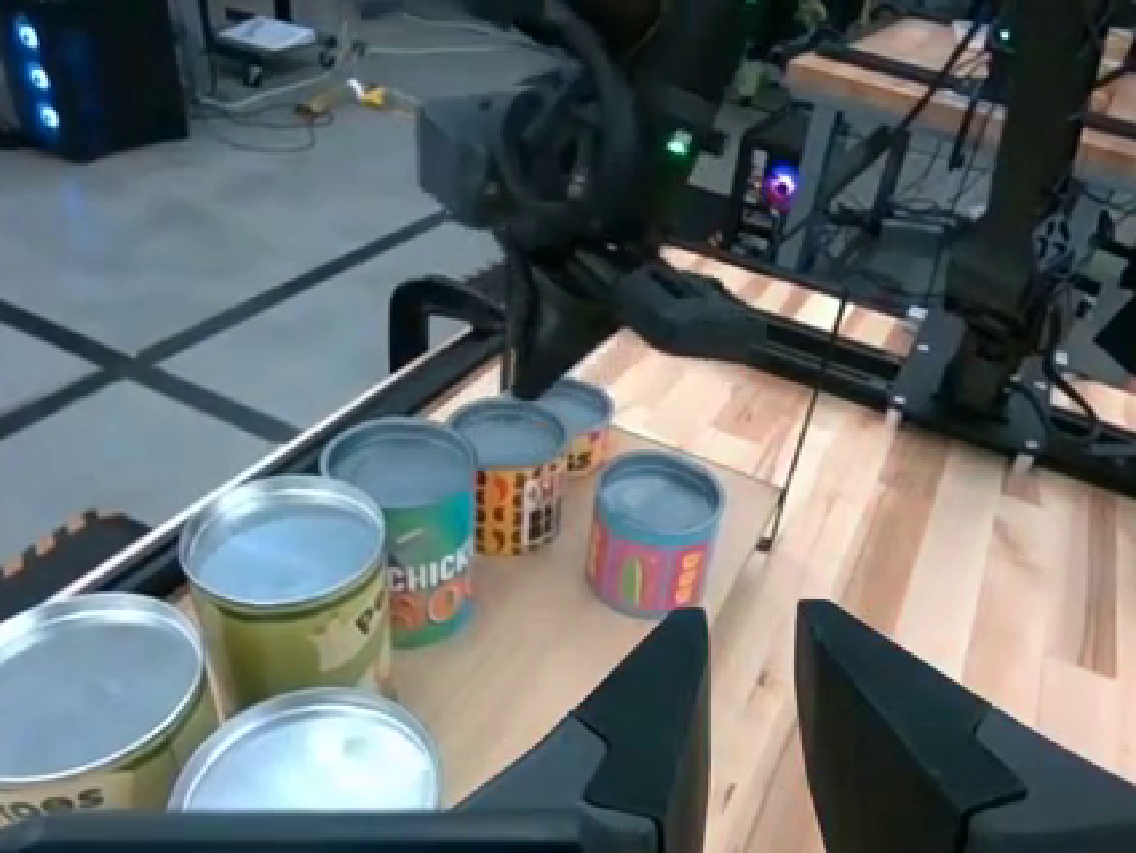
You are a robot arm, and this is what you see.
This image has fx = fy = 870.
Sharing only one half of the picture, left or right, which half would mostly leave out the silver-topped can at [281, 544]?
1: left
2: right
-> 2
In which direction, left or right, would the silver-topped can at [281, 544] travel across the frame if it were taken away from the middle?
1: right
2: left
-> 2
